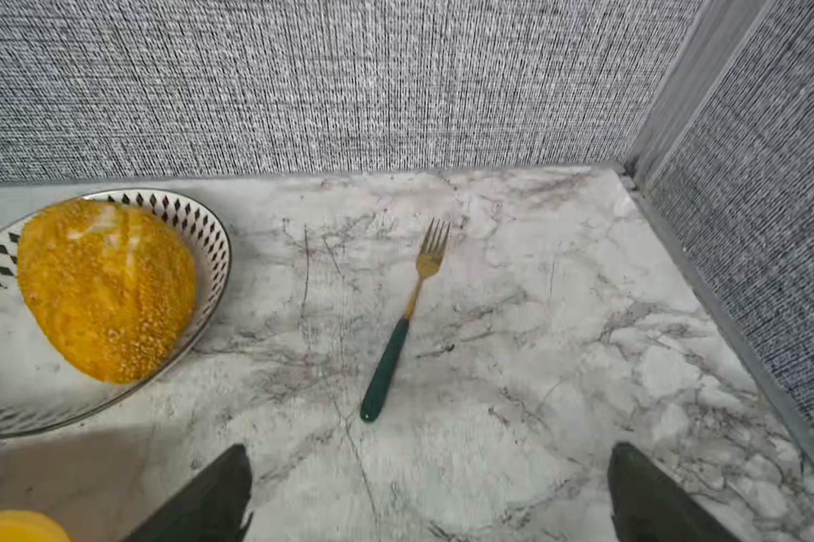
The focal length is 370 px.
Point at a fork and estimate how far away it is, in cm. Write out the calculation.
Pixel: (431, 253)
Edges: (367, 422), (443, 222)
Apparent size = sqrt((443 - 367)^2 + (422 - 222)^2) = 214 px
Actual size ≈ 20.7 cm
Distance from the camera = focal length * actual size / apparent size = 370 * 20.7 / 214 = 35.8 cm
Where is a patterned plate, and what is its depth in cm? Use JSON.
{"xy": [2, 387], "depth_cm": 26.0}
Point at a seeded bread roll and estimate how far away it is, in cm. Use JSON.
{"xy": [107, 272], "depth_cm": 25.1}
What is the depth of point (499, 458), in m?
0.27
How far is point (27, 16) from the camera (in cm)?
30.4
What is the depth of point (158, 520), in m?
0.07
